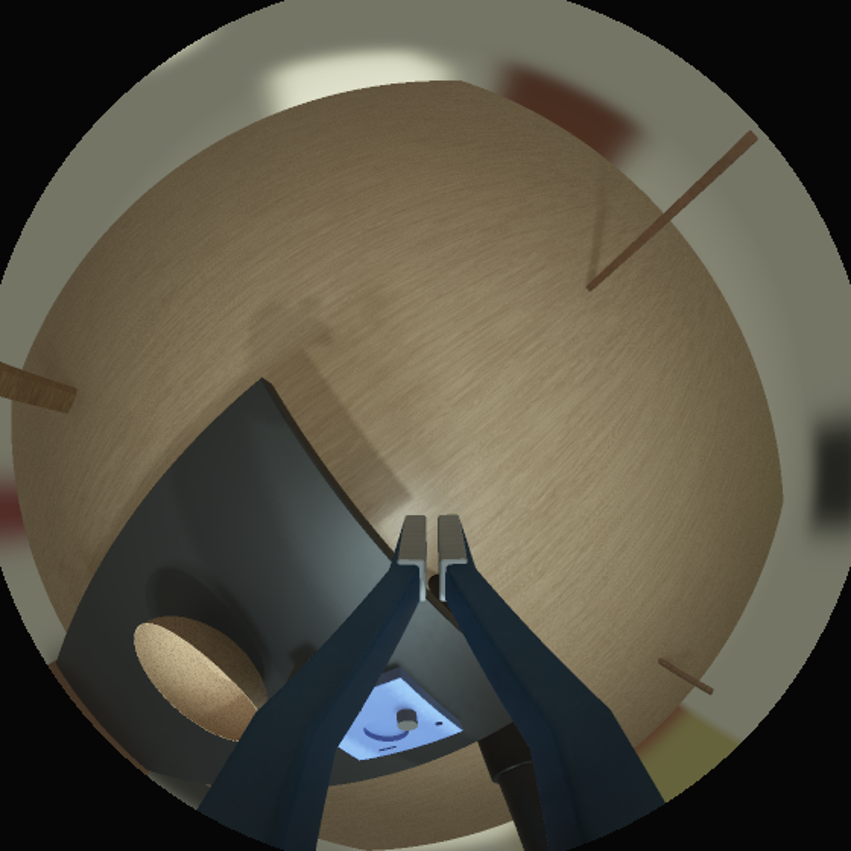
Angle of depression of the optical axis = 81°
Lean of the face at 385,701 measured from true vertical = 90°
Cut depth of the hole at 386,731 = 1.0 centimeters
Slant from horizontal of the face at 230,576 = 0°
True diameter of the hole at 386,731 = 5.2 centimeters
